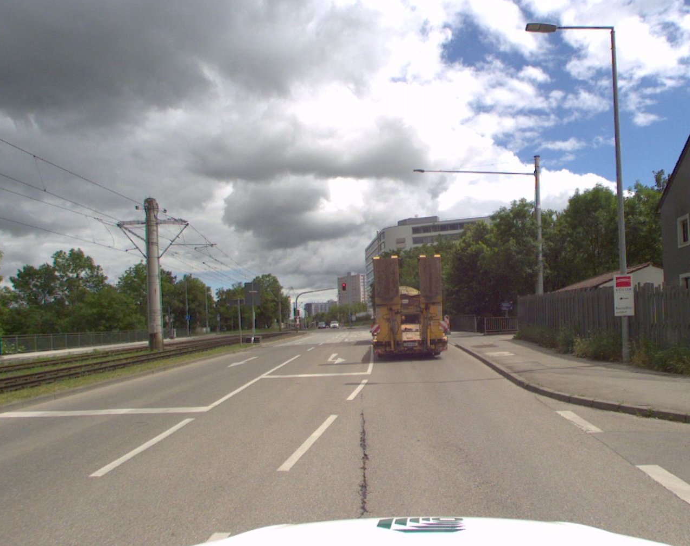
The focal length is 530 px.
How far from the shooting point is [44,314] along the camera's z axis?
67365mm

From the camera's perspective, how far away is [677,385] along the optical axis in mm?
8591

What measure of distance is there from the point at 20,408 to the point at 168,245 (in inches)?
858

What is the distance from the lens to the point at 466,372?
1327cm

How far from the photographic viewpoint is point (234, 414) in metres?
8.63

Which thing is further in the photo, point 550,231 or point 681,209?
point 550,231

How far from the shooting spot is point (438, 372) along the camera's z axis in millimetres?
13502

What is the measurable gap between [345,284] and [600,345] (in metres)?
59.0

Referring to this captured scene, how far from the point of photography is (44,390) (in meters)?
12.7

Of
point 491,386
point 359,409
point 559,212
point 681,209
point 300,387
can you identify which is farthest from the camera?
point 559,212

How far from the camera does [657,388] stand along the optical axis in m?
8.40

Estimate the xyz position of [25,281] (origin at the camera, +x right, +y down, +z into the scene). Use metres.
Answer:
(-37.17, 1.32, 68.34)

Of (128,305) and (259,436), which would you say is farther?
(128,305)

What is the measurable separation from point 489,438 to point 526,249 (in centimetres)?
2766

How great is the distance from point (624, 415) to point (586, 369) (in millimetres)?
4042

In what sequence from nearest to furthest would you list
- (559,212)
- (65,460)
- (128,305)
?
(65,460) < (559,212) < (128,305)

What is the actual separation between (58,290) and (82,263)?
4.31m

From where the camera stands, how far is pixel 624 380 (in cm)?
937

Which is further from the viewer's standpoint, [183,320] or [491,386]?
[183,320]

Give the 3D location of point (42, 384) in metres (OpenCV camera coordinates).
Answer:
(-7.66, 2.90, 14.56)

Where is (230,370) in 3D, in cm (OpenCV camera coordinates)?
(-340, 302, 1668)

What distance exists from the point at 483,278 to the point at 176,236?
21.4 meters

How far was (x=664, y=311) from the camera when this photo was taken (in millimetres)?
10970
